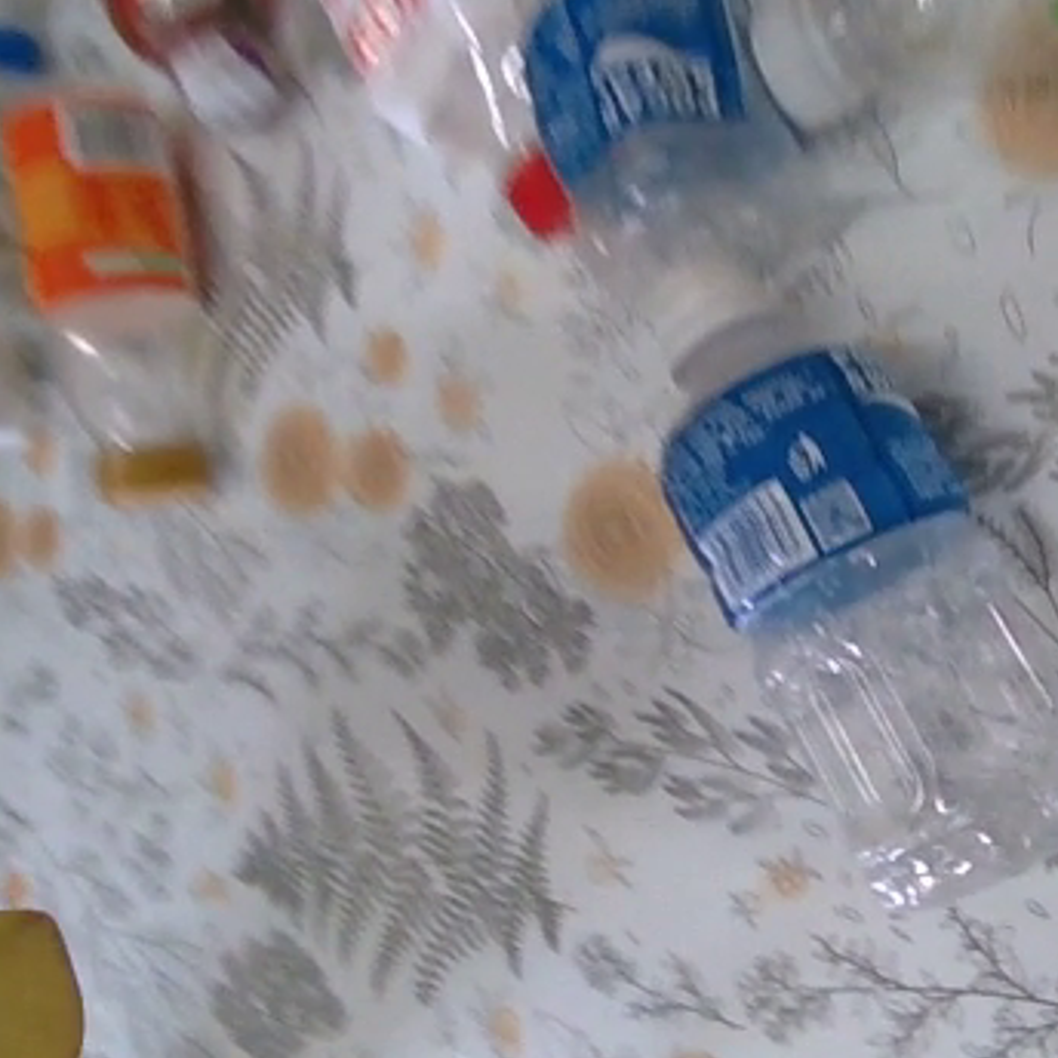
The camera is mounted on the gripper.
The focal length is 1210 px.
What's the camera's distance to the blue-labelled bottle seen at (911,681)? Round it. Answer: 31cm
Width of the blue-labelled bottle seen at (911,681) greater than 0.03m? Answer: Yes
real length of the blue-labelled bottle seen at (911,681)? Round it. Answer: 17cm
